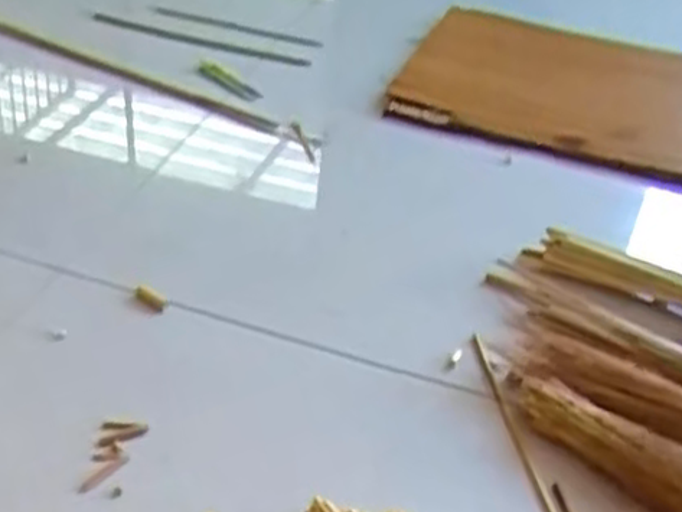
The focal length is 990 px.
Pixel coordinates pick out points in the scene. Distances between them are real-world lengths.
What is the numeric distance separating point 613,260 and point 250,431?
0.474m

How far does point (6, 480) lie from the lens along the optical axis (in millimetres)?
789

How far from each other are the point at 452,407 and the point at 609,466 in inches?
5.94

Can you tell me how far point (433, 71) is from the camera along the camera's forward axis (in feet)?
4.716

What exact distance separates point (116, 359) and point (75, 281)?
127 mm

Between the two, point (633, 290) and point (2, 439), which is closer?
point (2, 439)

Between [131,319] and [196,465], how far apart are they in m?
0.185

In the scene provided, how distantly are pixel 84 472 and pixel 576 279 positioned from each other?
0.565m

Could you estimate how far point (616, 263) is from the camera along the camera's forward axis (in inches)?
43.30

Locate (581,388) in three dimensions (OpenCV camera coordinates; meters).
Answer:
(0.220, 0.121, 0.909)

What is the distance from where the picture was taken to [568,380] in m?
0.917

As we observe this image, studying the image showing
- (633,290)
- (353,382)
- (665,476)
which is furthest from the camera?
(633,290)

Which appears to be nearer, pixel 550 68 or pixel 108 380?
pixel 108 380

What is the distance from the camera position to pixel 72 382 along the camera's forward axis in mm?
884

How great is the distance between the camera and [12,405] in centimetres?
85.4

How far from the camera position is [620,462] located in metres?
0.844

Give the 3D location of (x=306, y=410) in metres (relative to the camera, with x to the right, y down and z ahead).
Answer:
(-0.032, 0.143, 0.912)

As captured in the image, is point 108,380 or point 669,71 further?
point 669,71

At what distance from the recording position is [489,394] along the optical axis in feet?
3.093

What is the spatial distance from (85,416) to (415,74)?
0.778 m

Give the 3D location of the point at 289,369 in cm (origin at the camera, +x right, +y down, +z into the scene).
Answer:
(-4.9, 10.7, 92.3)

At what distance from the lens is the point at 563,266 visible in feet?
3.590

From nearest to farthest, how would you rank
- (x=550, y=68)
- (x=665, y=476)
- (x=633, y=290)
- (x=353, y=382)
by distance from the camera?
(x=665, y=476) < (x=353, y=382) < (x=633, y=290) < (x=550, y=68)
